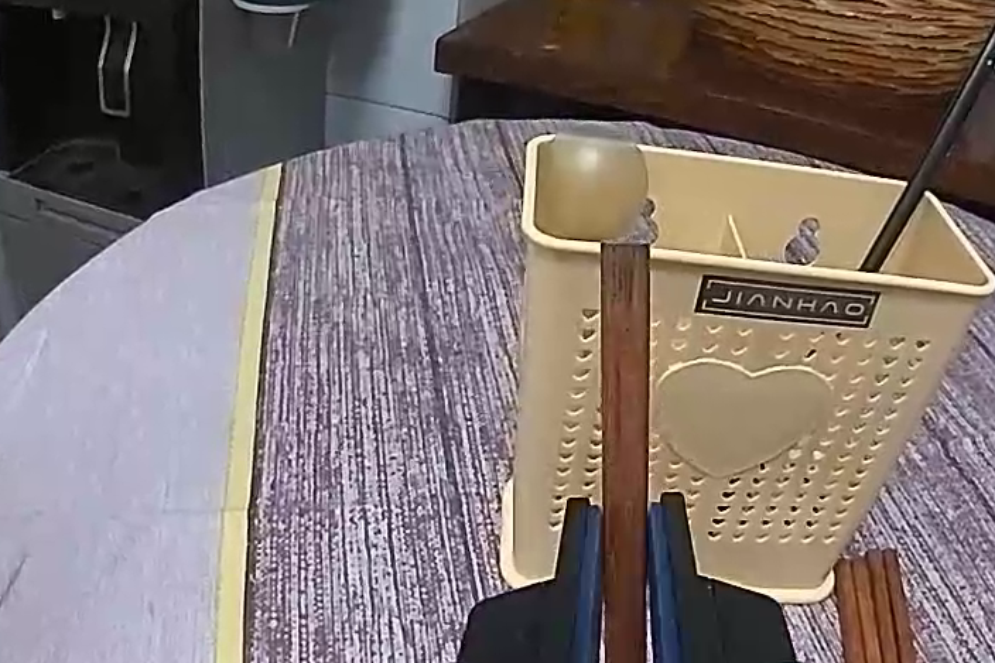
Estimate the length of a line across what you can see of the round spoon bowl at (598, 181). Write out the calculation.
Actual size ≈ 3.8 cm
Edges: (533, 187), (646, 192)
Apparent size = √((646 − 533)² + (192 − 187)²) = 113 px
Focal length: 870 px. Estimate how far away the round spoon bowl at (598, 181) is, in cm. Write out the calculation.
Distance from the camera = focal length × actual size / apparent size = 870 × 3.8 / 113 = 29.3 cm
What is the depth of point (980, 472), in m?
0.405
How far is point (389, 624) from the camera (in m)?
0.288
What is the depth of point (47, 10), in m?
0.675
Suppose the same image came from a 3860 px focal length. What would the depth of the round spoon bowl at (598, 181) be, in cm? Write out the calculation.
Distance from the camera = focal length × actual size / apparent size = 3860 × 3.8 / 113 = 129.8 cm
